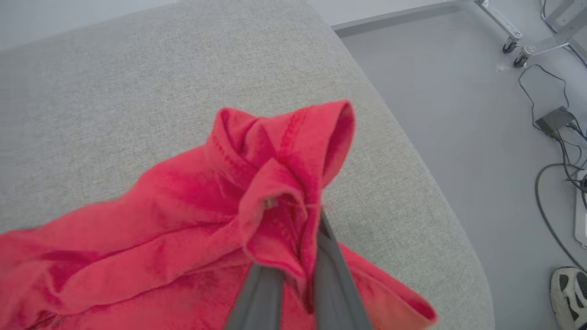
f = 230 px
Question: Please tell me the depth of the spot at (354, 189) as seen from the camera.
(A) 38.6 cm (B) 19.5 cm (C) 76.1 cm
Answer: B

Question: Need depth of the spot at (386, 125) from the camera.
(A) 22.5 cm (B) 35.3 cm
Answer: A

Question: How far off is the spot at (203, 49) from whoever took this picture?
(A) 55.4 cm (B) 121.7 cm (C) 25.2 cm (D) 267.6 cm
Answer: C

Question: Please tell me the depth of the spot at (280, 16) as seen from the camera.
(A) 16.5 cm (B) 29.0 cm
Answer: B

Question: Could you tell me how far apart the spot at (457, 274) and the spot at (280, 16) really are?
(A) 33.4 cm (B) 70.5 cm
Answer: A

Question: Is distance camera to the spot at (457, 274) smaller than 30 cm?
(A) No (B) Yes
Answer: B

